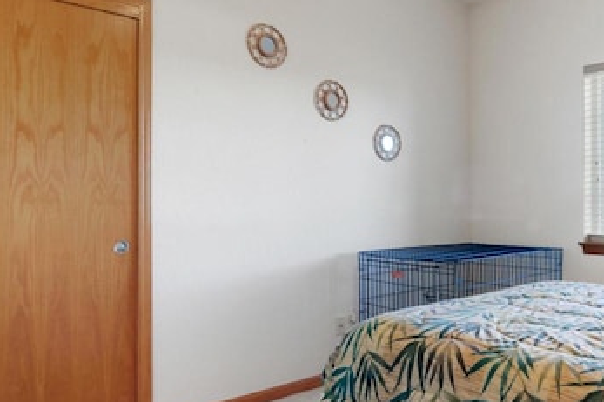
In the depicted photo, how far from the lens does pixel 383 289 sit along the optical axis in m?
3.51

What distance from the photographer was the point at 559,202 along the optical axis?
3.51m

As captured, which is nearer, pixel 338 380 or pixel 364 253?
pixel 338 380

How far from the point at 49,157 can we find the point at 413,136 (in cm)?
227

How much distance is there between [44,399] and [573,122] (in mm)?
3295

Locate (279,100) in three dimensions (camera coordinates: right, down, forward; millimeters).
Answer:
(-113, -573, 3181)

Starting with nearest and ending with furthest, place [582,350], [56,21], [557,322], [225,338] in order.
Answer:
[582,350]
[557,322]
[56,21]
[225,338]

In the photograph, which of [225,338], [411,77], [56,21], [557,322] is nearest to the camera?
[557,322]

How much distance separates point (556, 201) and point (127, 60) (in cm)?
272

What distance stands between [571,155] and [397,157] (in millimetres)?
1163

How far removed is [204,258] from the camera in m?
2.94

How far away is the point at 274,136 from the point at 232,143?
0.26 meters

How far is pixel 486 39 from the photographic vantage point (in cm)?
403

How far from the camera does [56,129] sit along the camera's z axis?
2548mm

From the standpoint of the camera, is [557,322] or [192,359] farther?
[192,359]

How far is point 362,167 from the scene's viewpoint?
355 centimetres

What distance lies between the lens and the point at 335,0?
342 cm

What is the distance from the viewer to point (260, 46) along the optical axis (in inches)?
122

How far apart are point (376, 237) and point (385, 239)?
0.27 feet

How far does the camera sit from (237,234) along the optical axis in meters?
3.04

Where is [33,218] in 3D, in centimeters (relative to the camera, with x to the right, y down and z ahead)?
(-110, 7, 250)

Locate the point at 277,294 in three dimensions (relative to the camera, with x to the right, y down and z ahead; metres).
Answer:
(-0.12, 0.54, 3.19)

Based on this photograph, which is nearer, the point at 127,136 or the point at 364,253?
the point at 127,136
